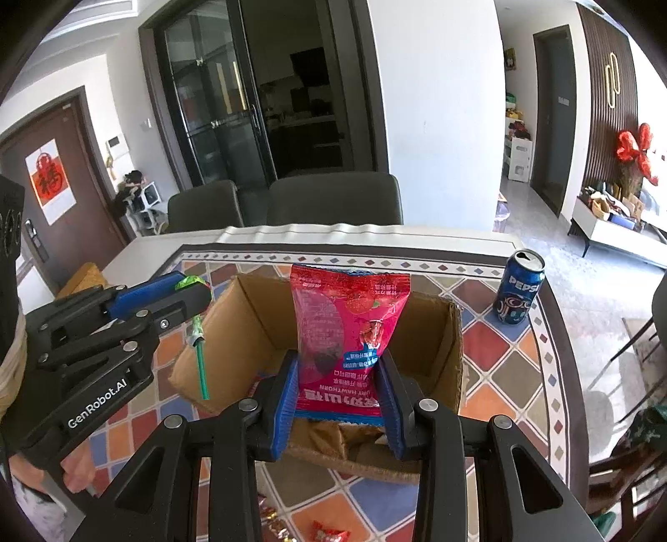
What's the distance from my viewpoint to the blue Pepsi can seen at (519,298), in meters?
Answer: I'd say 0.298 meters.
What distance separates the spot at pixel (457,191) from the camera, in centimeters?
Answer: 116.9 centimeters from the camera.
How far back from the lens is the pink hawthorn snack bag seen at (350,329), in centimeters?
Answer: I'd say 10.9 centimeters.
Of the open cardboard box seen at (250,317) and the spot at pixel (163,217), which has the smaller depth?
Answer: The open cardboard box seen at (250,317) is nearer.
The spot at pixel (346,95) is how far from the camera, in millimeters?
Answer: It's roughly 1137 millimeters from the lens.
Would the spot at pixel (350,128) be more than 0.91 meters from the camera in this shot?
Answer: Yep
